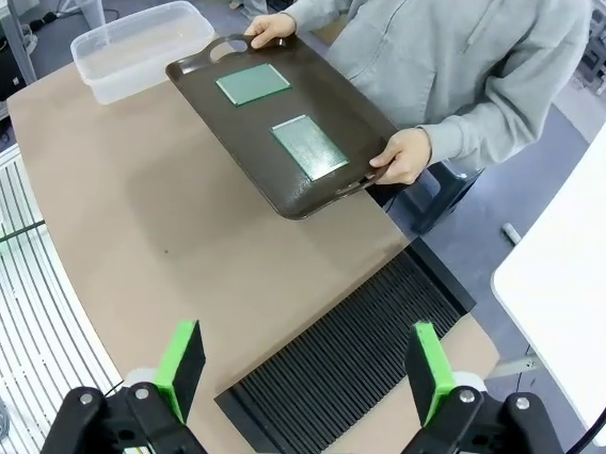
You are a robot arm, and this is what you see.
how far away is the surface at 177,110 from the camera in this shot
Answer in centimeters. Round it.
Maybe 81 centimeters.
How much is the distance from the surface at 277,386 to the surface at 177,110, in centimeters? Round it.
Estimated: 62 centimeters.
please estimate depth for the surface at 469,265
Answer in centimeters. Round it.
Depth: 180 centimeters.
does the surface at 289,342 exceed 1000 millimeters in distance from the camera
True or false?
False.
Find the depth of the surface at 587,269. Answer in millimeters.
832 millimeters from the camera.
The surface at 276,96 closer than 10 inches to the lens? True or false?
False.
